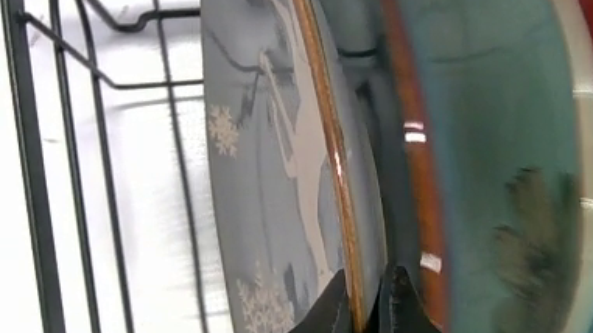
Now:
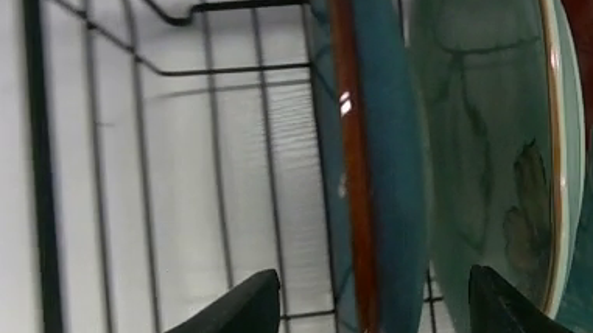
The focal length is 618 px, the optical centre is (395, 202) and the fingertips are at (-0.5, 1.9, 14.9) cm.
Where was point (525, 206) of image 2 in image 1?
[520, 225]
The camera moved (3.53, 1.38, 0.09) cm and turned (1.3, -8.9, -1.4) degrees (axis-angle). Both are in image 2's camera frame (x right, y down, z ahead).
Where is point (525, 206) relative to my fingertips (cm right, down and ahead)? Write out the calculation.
Match in image 1: (520, 225)
Lens distortion: small
Corrected for the turn = (520, 225) rotated by (-1.3, 8.9, 1.4) degrees = (623, 245)
Parallax in x = 623 - 525 = 98 px
Pixels from centre = 623 - 395 = 228 px
Depth = (focal length * move right - pixels from centre * move ahead) / parallax = (618 * 3.53 - 228 * 0.09) / 98 = (2181.54 - 20.52) / 98 = 2161.02 / 98 = 22.1 cm
Right of the camera = (x - centre x) * depth / focal length = (525 - 395) * 22.1 / 618 = 4.6 cm
Down from the camera = (y - centre y) * depth / focal length = (206 - 202) * 22.1 / 618 = 0.1 cm
From the fingertips = (right, down, depth) - fingertips = (4.6, 0.1, 22.1) - (-0.5, 1.9, 14.9) = (5.1, -1.8, 7.2) cm
Between the fingers? no
